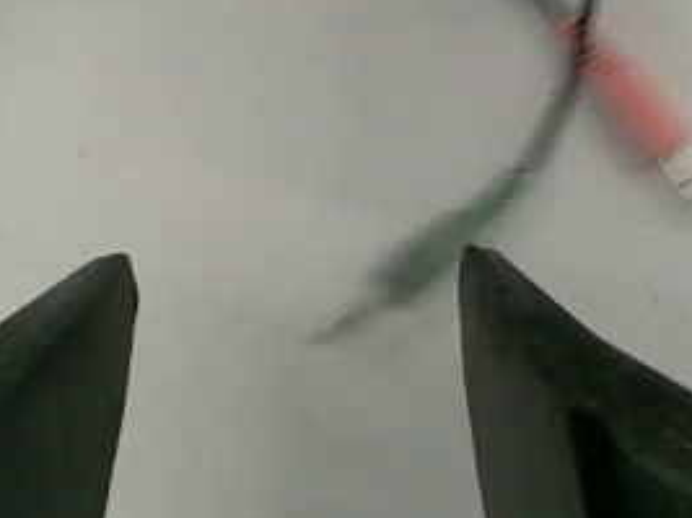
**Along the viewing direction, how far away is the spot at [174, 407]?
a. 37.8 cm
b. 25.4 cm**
b. 25.4 cm

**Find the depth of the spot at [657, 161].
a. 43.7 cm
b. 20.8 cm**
b. 20.8 cm

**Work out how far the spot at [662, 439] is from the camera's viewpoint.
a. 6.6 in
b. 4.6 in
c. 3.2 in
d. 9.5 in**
c. 3.2 in

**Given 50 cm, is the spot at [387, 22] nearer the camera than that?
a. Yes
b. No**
a. Yes

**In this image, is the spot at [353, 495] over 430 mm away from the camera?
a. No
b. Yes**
a. No

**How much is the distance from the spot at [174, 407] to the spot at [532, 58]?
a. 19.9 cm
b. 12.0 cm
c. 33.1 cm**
b. 12.0 cm

